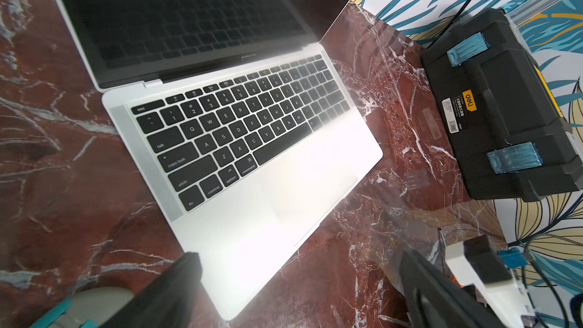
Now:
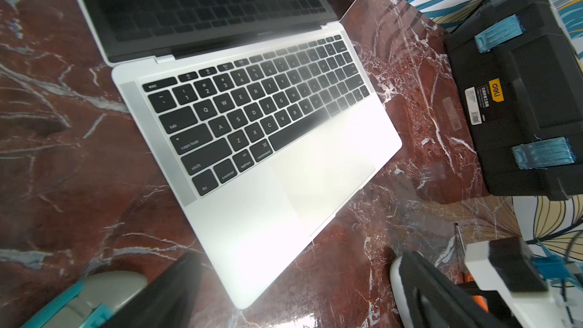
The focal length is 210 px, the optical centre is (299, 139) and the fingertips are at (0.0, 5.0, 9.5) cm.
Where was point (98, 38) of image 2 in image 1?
[89, 67]
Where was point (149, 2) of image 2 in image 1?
[139, 32]
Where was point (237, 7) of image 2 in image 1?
[222, 33]
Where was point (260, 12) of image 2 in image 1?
[244, 36]
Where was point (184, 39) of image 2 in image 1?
[172, 64]
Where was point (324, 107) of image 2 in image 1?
[306, 122]
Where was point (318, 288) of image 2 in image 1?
[304, 297]
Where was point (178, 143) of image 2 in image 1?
[165, 161]
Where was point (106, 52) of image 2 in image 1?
[97, 79]
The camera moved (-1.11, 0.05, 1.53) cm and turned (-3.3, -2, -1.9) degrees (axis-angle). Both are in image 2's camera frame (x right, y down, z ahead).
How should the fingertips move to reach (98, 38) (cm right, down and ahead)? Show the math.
In image 1: (89, 67)
Lens distortion: small, but non-square pixels can throw off triangulation
Depth ≈ 14.4 cm
Right of the camera ≈ -13.8 cm
Down from the camera ≈ -6.5 cm
Offset = (right, down, depth) - fingertips = (-13.8, -6.5, 14.4) - (0.0, 5.0, 9.5) = (-13.8, -11.5, 4.9) cm
Between the fingers? no
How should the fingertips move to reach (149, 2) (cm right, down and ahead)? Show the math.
In image 1: (139, 32)
Lens distortion: small, but non-square pixels can throw off triangulation
Depth ≈ 14.4 cm
Right of the camera ≈ -10.3 cm
Down from the camera ≈ -8.8 cm
Offset = (right, down, depth) - fingertips = (-10.3, -8.8, 14.4) - (0.0, 5.0, 9.5) = (-10.3, -13.8, 4.9) cm
Between the fingers? no
